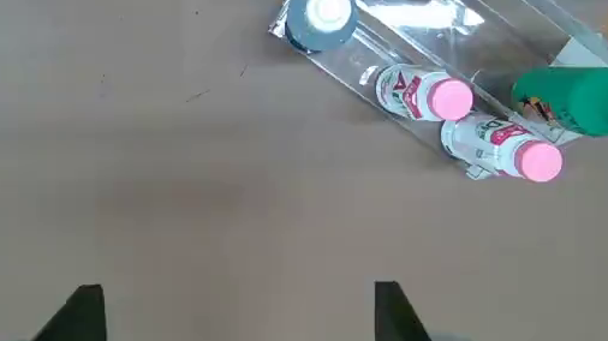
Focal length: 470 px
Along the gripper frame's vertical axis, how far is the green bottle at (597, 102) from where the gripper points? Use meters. up by 0.043 m
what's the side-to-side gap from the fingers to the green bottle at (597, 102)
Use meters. right by 0.299 m
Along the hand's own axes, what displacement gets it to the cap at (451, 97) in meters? right by 0.179 m, up by 0.045 m, forward by 0.292 m
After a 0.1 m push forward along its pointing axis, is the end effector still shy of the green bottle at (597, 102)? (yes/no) yes
